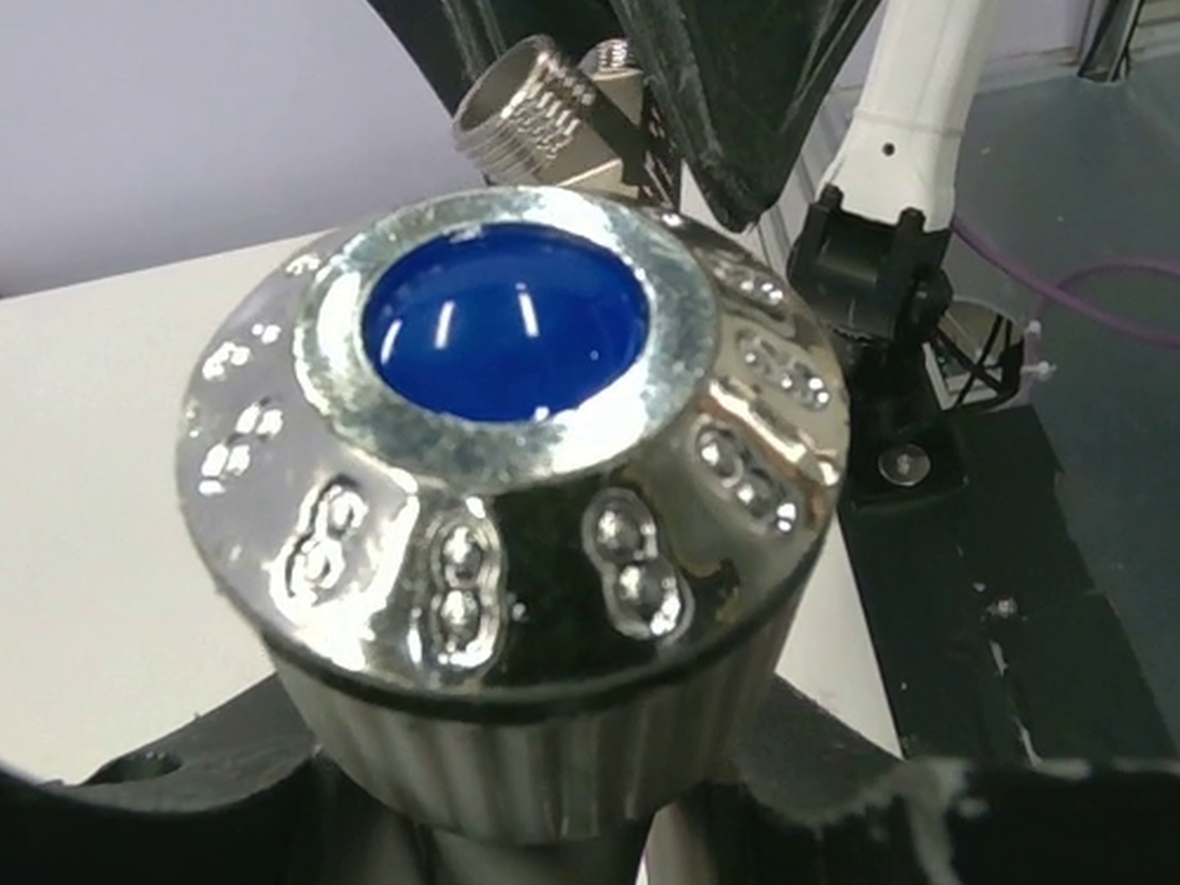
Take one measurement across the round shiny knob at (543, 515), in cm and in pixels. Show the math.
Actual span: about 4.0 cm
Opposite edges: (191, 378), (790, 612)
Span in the image = sqrt((790 - 191)^2 + (612 - 378)^2) = 643 px
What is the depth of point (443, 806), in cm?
6.7
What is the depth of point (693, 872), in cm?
7.4
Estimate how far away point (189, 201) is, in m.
0.879
